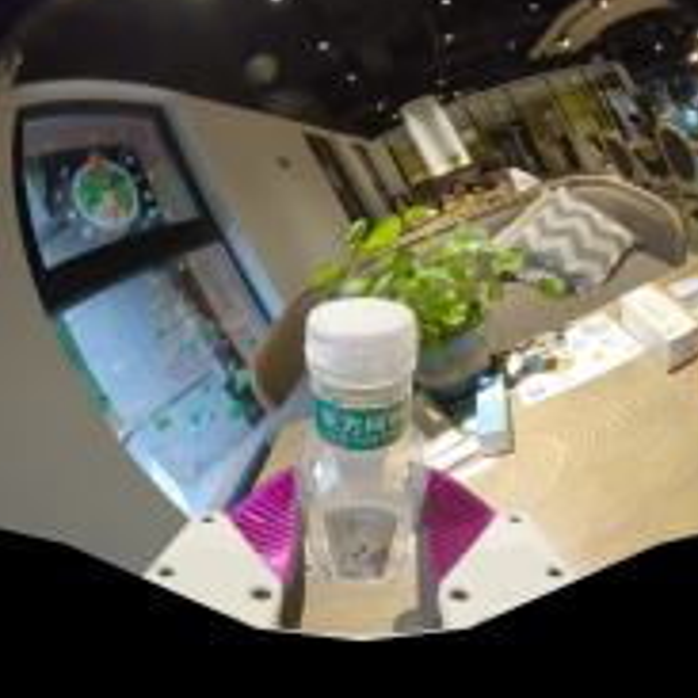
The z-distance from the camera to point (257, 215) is 188.3 cm.
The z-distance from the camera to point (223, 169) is 167.0 cm.
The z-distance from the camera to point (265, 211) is 197.4 cm.
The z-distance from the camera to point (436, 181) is 399.1 cm.
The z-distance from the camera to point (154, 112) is 128.9 cm.
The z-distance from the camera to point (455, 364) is 44.5 cm.
